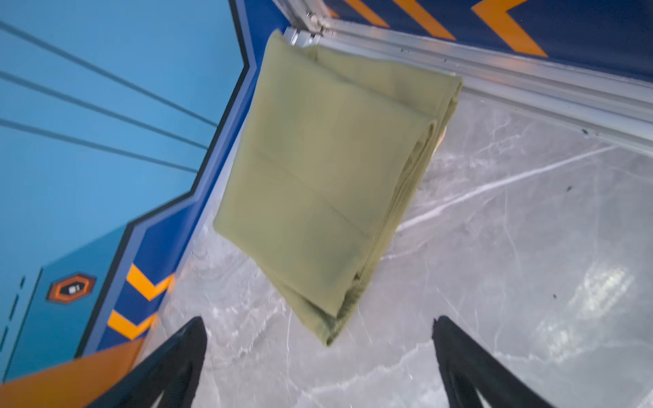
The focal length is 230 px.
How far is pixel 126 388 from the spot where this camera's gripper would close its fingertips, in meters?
0.06

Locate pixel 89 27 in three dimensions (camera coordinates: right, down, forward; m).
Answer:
(-0.210, -0.147, 0.210)

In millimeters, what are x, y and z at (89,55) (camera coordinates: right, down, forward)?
(-219, -127, 218)

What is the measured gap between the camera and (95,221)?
11.22 inches

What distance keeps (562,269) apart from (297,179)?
8.21 inches

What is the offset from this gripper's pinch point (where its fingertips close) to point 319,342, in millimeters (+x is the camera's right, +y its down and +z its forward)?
(2, 90, 142)

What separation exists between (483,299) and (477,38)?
0.23 meters

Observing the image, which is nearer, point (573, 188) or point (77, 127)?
point (573, 188)

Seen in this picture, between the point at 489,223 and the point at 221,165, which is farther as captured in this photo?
the point at 221,165

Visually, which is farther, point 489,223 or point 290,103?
point 290,103

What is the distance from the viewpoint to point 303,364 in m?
0.24

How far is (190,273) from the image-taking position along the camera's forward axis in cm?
35.5

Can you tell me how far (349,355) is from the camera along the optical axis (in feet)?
0.72

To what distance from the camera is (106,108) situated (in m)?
0.24

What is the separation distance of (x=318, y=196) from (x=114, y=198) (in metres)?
0.27

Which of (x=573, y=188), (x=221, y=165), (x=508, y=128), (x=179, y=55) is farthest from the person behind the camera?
(x=221, y=165)

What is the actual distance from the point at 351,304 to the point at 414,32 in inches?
11.45

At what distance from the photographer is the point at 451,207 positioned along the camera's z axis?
0.19 m

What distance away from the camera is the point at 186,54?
0.27m

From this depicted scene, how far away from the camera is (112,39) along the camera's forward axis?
22.3 centimetres

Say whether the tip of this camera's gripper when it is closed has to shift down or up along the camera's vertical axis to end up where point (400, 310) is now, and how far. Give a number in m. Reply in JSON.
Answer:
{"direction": "down", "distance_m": 0.043}

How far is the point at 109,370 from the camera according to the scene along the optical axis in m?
0.41

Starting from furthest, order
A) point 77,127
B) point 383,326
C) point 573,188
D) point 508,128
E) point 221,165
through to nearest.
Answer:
point 221,165
point 77,127
point 383,326
point 508,128
point 573,188

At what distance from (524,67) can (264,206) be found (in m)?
0.28

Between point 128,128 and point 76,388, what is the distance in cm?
42.3

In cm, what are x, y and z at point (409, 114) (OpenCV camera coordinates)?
(6.1, -5.2, 15.3)

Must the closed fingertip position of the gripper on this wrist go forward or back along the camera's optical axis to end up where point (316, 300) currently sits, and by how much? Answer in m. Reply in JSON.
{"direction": "forward", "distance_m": 0.098}
